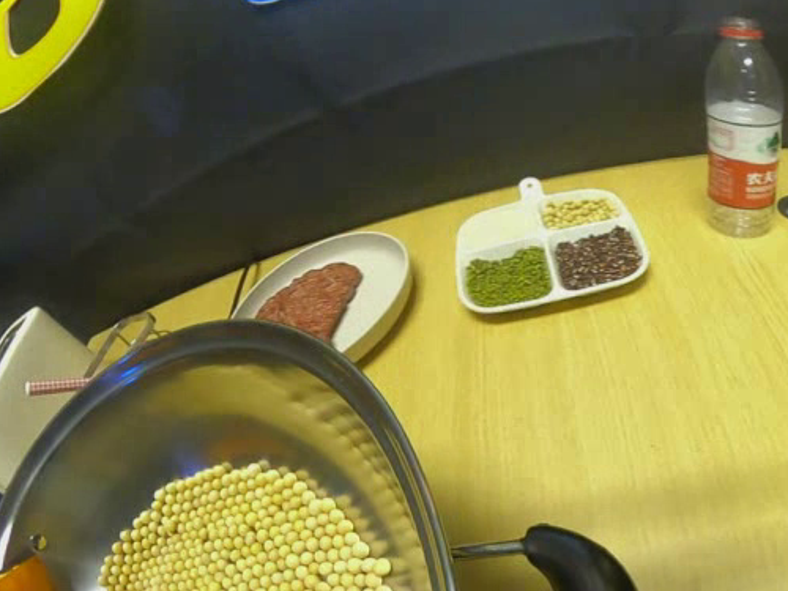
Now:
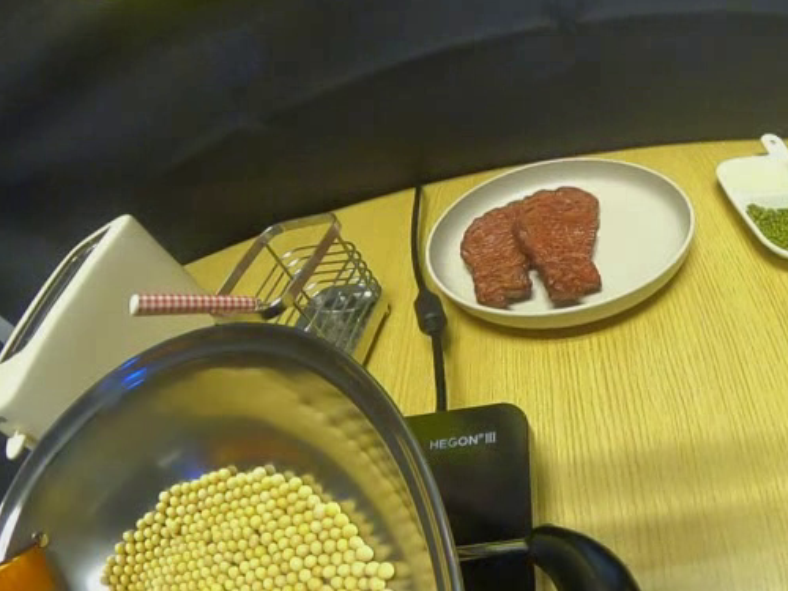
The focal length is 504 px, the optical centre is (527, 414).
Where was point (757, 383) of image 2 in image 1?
[414, 429]
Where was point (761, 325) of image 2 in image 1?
[438, 376]
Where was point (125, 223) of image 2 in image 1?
[36, 313]
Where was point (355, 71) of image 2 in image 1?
[184, 178]
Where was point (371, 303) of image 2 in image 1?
hidden
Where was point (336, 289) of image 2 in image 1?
hidden
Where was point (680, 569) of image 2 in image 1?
hidden
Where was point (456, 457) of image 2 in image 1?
hidden
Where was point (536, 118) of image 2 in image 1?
[327, 198]
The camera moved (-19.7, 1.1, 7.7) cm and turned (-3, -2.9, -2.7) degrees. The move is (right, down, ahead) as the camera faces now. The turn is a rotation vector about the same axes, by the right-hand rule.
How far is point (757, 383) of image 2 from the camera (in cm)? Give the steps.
In image 1: (414, 429)
Lens distortion: too large to triangulate
Depth ~ 27.5 cm
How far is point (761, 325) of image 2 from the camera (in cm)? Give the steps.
In image 1: (438, 376)
Lens distortion: too large to triangulate
Depth ~ 29.7 cm
